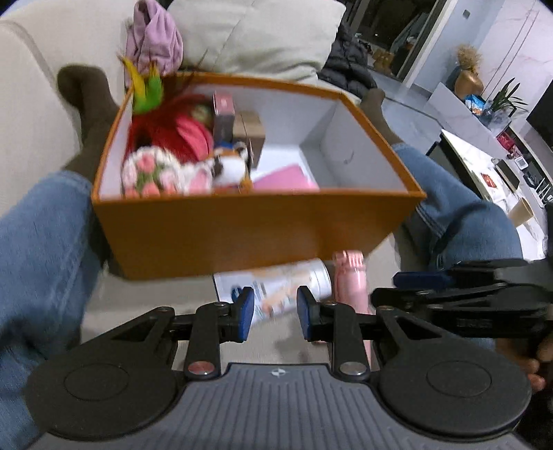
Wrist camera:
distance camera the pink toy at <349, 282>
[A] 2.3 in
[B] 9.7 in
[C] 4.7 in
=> B
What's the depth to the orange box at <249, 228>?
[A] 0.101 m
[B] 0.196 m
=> B
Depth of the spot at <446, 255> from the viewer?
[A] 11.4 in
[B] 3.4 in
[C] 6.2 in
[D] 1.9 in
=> A
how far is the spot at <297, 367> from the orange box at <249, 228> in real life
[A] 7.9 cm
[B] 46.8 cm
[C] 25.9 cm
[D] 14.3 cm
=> D
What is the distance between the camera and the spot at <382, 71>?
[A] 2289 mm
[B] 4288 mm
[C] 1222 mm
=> A
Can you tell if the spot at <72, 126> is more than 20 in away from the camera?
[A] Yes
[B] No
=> B
